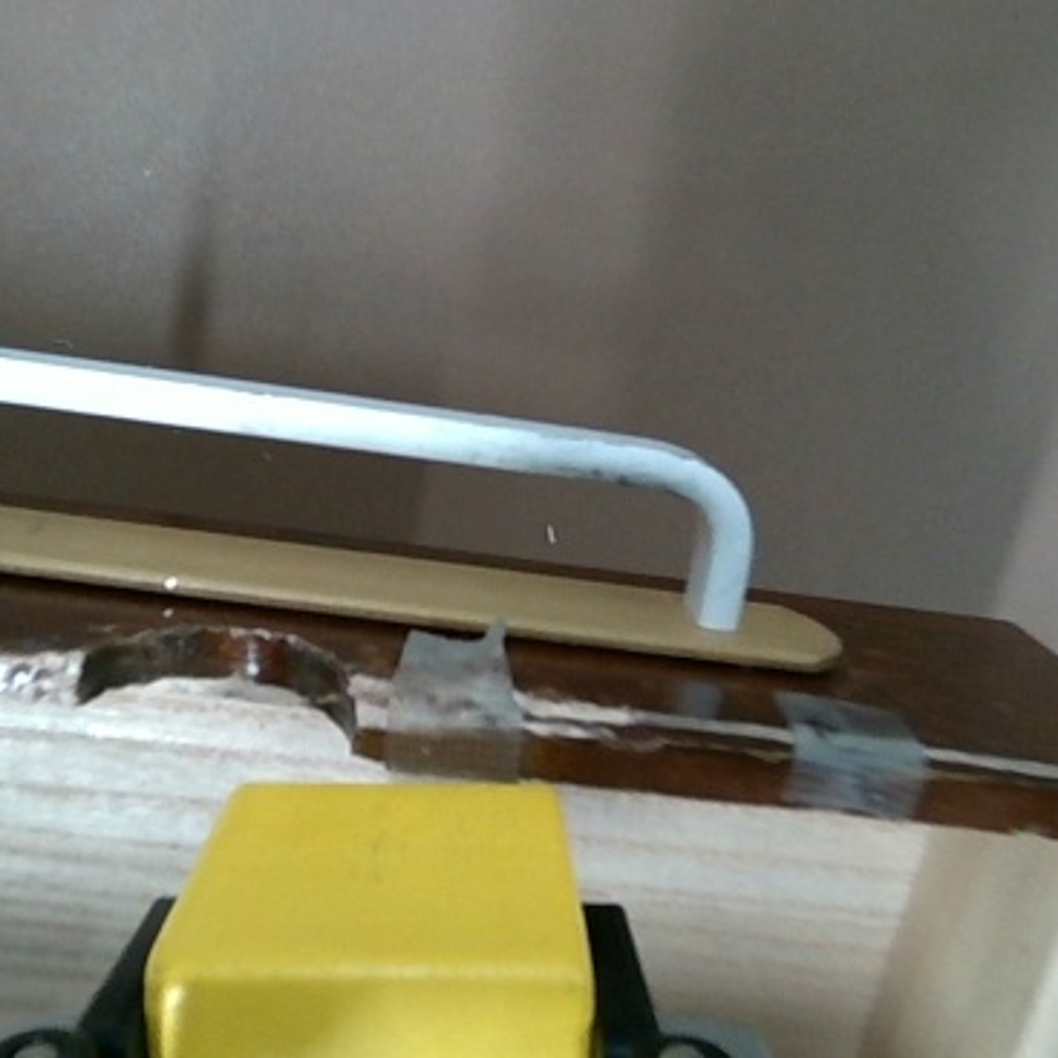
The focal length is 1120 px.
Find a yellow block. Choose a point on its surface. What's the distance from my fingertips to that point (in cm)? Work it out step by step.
Where the fingertips would meet: pixel (395, 964), depth ≈ 16.4 cm
Yellow block: pixel (370, 1001), depth ≈ 12.8 cm
Ahead = object depth - fingertip depth = 12.8 - 16.4 = -3.6 cm
Right of the fingertips ≈ -0.1 cm
Down from the fingertips ≈ -0.8 cm
Straight-line distance = √(ahead² + right² + down²) = √((-3.6)² + (-0.1)² + (-0.8)²) = 3.7 cm
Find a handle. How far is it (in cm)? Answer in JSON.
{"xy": [263, 425], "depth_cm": 18.7}
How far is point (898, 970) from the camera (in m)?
0.252
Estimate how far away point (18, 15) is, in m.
0.301
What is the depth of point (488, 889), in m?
0.146
